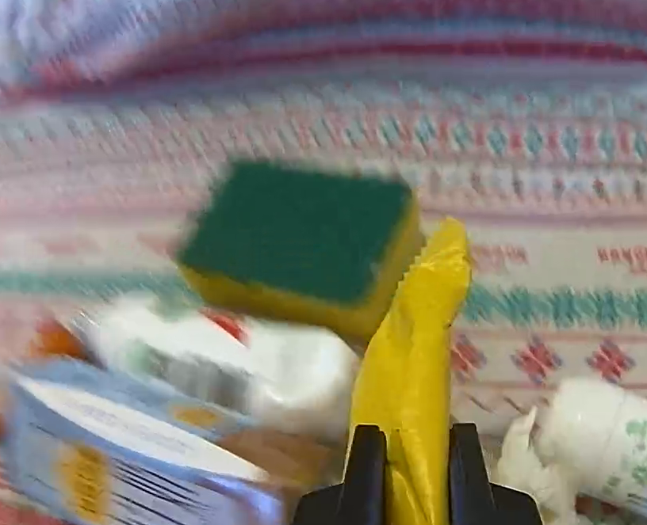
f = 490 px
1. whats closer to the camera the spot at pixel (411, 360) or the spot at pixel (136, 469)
The spot at pixel (411, 360) is closer to the camera.
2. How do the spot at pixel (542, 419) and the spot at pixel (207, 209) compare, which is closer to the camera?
The spot at pixel (542, 419) is closest.
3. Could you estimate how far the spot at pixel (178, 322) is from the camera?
About 20.6 centimetres from the camera.
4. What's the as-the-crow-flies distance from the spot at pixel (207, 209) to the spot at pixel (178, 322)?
Best guess: 5.9 centimetres.
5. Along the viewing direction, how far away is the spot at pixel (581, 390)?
Roughly 15.0 centimetres.
